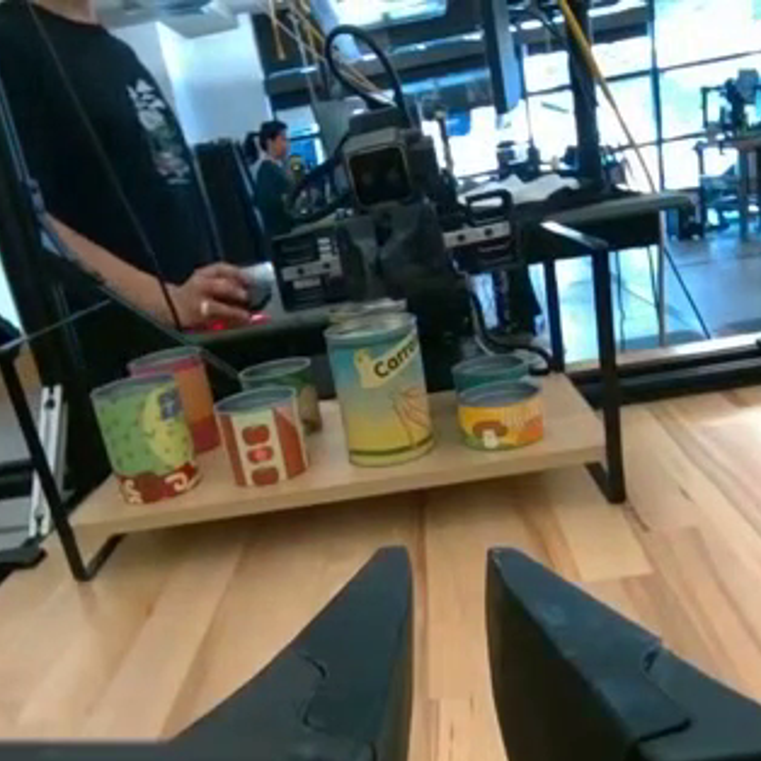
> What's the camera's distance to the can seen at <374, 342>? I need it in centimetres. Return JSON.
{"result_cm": 54.5}
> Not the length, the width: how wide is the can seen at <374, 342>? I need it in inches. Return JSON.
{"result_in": 2.4}
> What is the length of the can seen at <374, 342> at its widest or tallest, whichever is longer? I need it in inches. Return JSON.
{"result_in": 4.2}
